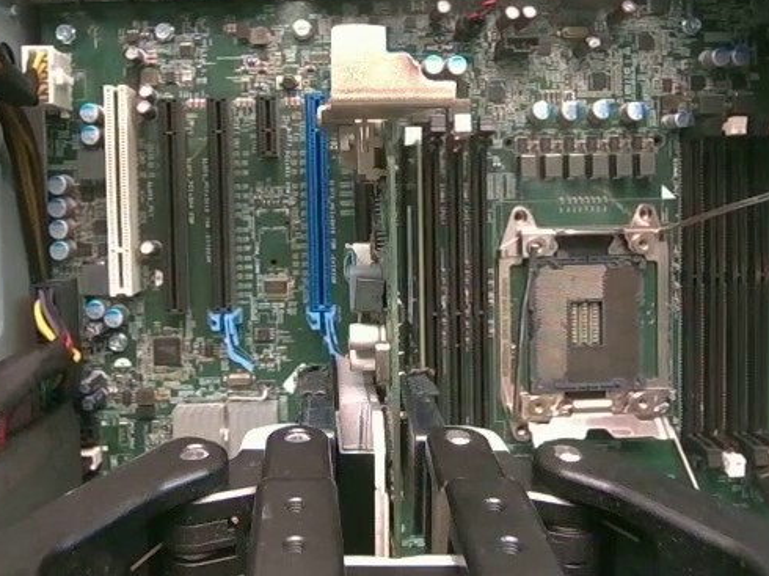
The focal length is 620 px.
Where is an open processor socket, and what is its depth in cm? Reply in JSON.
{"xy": [583, 328], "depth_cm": 27.0}
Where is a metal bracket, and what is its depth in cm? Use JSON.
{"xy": [371, 87], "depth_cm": 12.8}
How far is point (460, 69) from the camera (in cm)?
25.9
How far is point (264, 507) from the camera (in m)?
0.08
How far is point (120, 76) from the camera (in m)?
0.26
